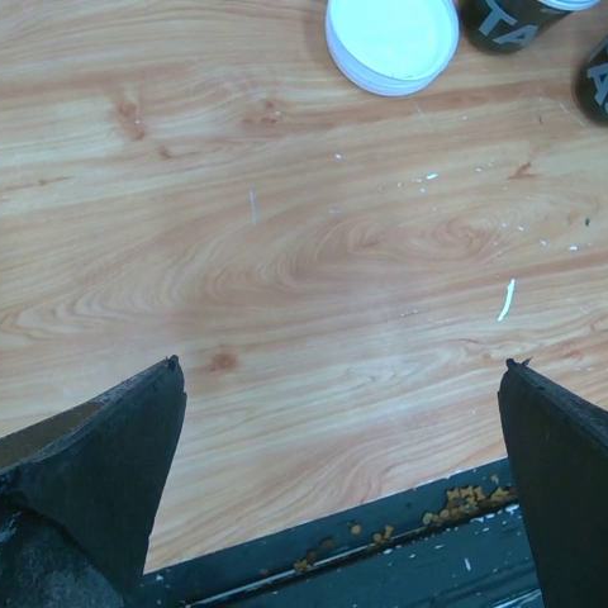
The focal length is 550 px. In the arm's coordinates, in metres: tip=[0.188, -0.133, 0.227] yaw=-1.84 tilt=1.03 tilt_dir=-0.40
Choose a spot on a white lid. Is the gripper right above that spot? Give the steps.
White lid: at (390, 37)
Where the gripper would land: (270, 375)
Gap right in the picture ≈ 0.072 m
Gap up in the picture ≈ 0.231 m
Picture right, in the arm's axes = (cos(yaw), sin(yaw)) = (cos(-1.84), sin(-1.84)) = (-0.266, -0.964)
Picture up, in the arm's axes = (-sin(yaw), cos(yaw)) = (0.964, -0.266)
Move = gap right × picture right + gap up × picture up = 0.072 × (-0.266, -0.964) + 0.231 × (0.964, -0.266) = (0.204, -0.131) m
New position = tip + move = (0.188, -0.133) + (0.204, -0.131) = (0.392, -0.264) m
Length of the move = √(0.204² + (-0.131)²) = 0.242 m
Lined up (within 0.02 m)? 0.242 ≥ 0.02, so no
